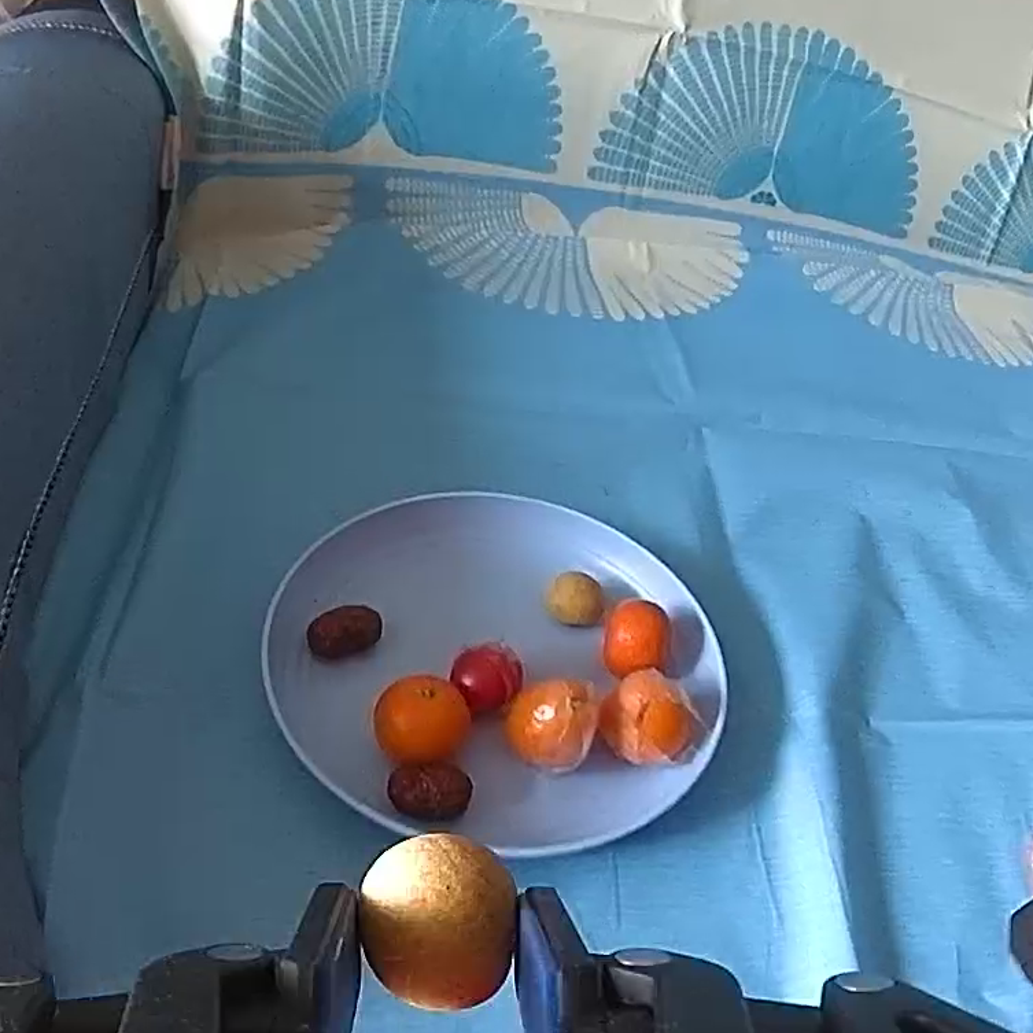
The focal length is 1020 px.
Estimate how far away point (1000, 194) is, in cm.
69.8
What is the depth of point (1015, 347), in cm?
67.1
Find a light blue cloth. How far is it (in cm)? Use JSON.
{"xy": [978, 591], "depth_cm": 50.7}
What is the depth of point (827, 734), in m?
0.430
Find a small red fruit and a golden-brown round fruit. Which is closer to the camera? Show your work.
Small red fruit: at (483, 671), depth ≈ 41.6 cm
Golden-brown round fruit: at (438, 900), depth ≈ 13.5 cm
Depths: 13.5 < 41.6
Answer: golden-brown round fruit
